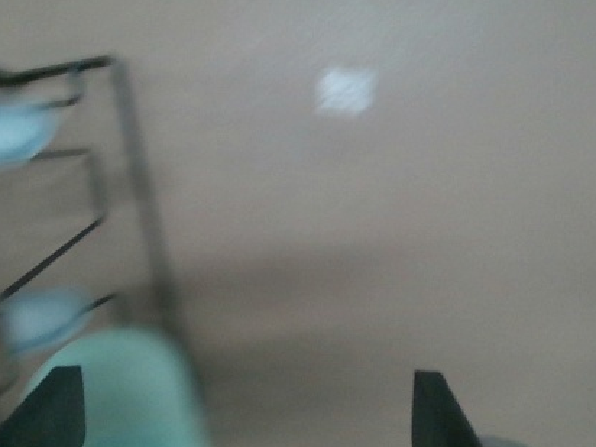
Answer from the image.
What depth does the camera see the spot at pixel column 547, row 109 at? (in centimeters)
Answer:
The camera is separated from the spot at pixel column 547, row 109 by 34.0 cm.
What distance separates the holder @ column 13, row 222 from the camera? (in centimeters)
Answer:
The camera depth at the holder @ column 13, row 222 is 34.5 cm.
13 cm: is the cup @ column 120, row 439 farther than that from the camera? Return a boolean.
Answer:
true
